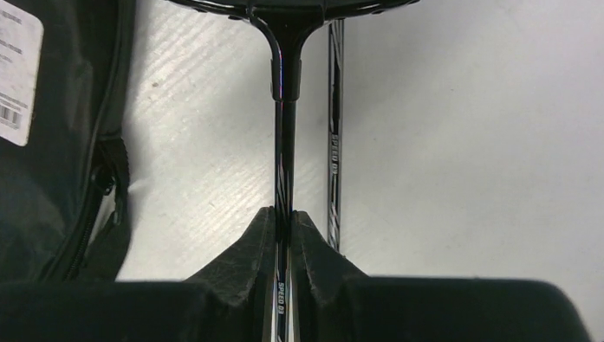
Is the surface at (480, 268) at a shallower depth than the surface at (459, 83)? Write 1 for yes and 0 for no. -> 0
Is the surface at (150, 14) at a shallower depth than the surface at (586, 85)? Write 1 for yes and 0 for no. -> 1
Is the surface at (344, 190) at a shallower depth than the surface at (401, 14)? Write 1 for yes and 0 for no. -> 0
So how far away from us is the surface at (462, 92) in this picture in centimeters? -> 18.3
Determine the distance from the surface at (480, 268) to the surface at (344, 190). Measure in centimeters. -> 10.1
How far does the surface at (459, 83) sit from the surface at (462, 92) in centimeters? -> 0.5
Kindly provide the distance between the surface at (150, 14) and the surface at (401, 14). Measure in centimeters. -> 10.8
